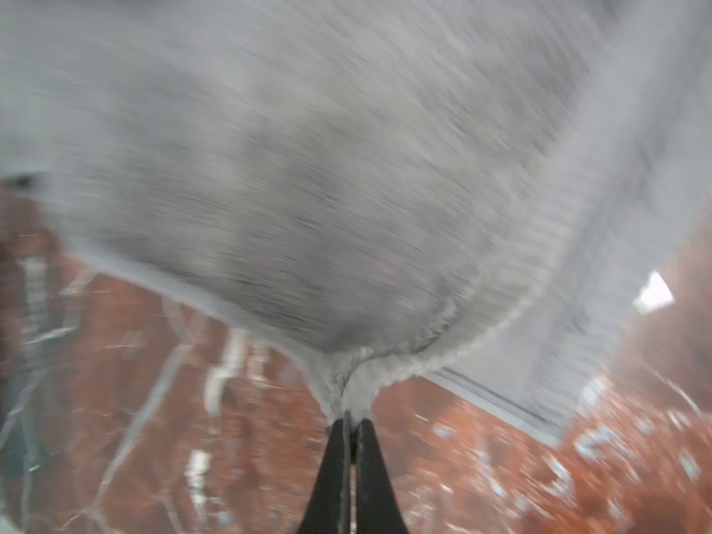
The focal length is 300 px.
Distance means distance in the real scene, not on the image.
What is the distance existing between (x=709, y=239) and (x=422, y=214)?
0.099 metres

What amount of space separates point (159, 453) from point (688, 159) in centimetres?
33.1

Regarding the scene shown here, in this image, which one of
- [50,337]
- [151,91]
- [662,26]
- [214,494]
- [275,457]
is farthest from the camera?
[50,337]

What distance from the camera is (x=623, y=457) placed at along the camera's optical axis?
4.90 inches

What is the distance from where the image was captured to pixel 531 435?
5.32 inches

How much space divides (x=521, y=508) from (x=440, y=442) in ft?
0.146

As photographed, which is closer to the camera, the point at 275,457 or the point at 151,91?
the point at 151,91

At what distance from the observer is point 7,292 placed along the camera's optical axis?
25.6 centimetres

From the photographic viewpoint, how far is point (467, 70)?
0.112m

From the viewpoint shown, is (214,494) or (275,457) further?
(214,494)

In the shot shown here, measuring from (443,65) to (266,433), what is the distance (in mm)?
203

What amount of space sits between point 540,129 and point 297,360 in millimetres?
152

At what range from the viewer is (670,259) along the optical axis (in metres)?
0.109

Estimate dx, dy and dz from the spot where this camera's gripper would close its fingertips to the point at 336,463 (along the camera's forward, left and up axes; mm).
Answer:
(-21, 4, 5)

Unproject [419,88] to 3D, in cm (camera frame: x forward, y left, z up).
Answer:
(11.8, -2.5, 6.6)

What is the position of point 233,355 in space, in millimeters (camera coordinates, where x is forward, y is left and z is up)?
(184, 75, -51)

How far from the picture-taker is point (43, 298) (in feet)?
0.791

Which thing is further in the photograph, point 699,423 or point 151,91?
point 151,91

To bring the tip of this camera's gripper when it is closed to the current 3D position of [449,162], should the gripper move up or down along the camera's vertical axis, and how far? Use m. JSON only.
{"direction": "up", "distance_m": 0.090}

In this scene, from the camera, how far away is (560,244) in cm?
11.8

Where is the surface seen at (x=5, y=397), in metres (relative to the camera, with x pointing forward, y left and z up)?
(0.286, 0.335, -0.116)

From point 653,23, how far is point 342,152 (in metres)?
0.113

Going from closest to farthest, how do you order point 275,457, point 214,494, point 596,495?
1. point 596,495
2. point 275,457
3. point 214,494

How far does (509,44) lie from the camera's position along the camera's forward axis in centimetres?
10.7

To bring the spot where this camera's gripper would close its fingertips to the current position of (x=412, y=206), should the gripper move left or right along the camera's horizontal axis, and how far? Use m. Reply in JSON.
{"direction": "right", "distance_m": 0.026}

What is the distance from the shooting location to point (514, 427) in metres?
0.137

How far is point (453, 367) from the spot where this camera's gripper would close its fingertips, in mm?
66
